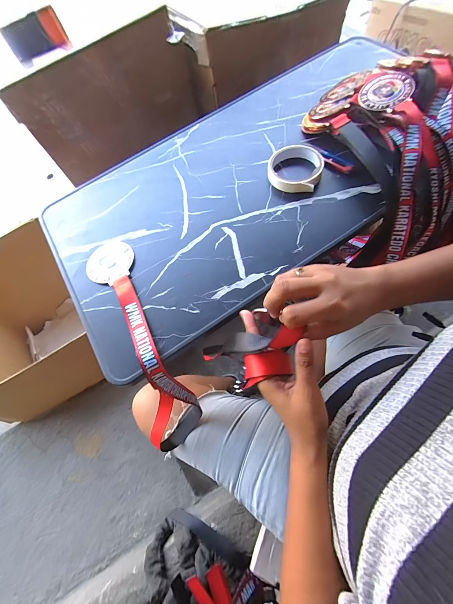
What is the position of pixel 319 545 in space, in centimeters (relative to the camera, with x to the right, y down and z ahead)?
(9.1, 23.7, 25.8)

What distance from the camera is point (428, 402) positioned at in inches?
8.40

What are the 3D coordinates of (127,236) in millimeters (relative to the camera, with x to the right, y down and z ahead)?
(-165, -110, 442)

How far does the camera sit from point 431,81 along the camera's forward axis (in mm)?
395

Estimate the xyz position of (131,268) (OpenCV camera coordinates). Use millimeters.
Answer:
(-149, -53, 415)

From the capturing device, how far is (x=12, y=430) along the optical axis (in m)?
0.79

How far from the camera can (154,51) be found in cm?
62.9

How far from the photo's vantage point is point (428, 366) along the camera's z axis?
0.23m

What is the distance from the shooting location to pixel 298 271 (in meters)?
0.27

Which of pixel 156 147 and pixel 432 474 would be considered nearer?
pixel 432 474

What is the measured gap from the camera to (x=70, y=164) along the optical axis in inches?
26.10

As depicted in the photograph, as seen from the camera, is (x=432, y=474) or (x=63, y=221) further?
(x=63, y=221)

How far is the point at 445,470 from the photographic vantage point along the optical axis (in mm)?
179

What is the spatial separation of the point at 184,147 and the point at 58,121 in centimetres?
32.4

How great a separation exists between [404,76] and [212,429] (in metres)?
0.66

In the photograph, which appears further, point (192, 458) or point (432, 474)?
point (192, 458)

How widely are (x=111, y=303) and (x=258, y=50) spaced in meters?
0.70

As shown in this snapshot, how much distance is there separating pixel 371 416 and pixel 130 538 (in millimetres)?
766

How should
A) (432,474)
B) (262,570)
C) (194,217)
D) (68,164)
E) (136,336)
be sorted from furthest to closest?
(68,164)
(262,570)
(194,217)
(136,336)
(432,474)

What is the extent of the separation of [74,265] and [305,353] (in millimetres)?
381

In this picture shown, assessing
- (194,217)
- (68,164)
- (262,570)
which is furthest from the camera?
(68,164)

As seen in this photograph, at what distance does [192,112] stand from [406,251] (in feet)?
2.26

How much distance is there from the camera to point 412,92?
0.41m
